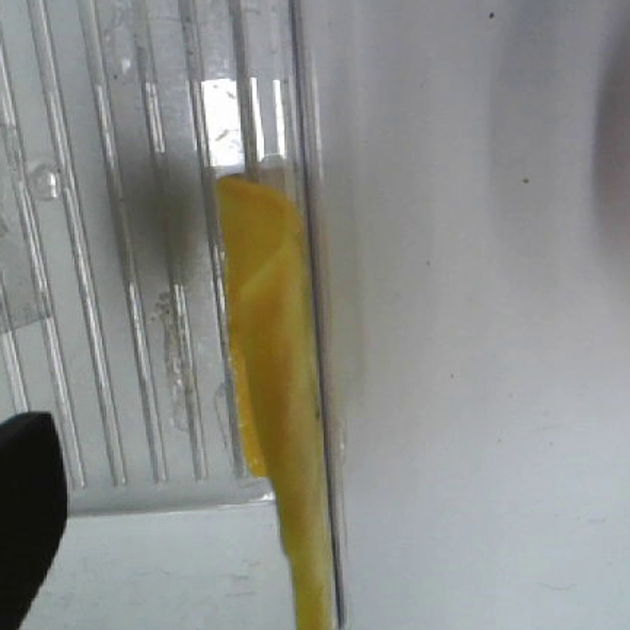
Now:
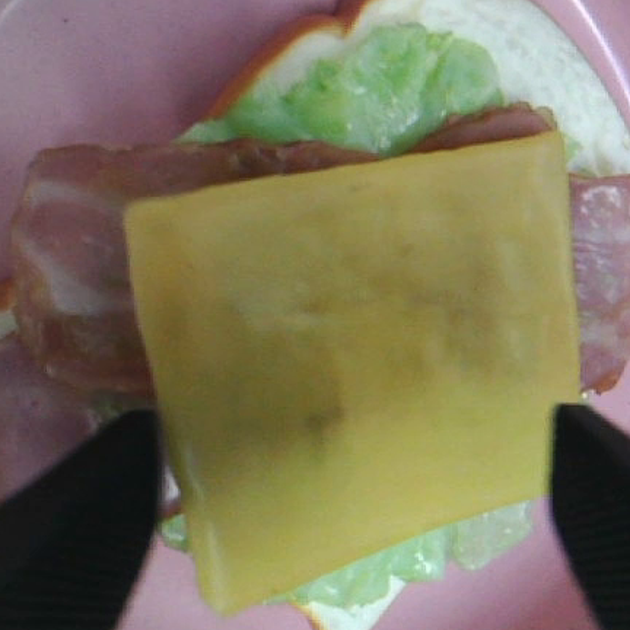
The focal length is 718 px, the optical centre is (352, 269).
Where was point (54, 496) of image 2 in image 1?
on the gripper
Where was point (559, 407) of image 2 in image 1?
on the gripper
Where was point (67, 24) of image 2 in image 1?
out of view
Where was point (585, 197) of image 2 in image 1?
out of view
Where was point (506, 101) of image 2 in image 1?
out of view
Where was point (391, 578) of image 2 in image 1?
out of view
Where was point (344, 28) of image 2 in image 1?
out of view
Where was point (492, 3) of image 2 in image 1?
out of view
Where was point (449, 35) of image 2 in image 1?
out of view
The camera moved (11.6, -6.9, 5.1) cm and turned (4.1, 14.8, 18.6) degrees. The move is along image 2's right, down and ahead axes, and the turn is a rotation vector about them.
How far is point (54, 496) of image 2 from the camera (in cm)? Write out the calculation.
Same point in image 1: it moves with the camera, so can't triangulate
Depth ≈ 8.9 cm
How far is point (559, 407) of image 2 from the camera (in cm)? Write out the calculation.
Same point in image 1: it moves with the camera, so can't triangulate
Depth ≈ 11.8 cm
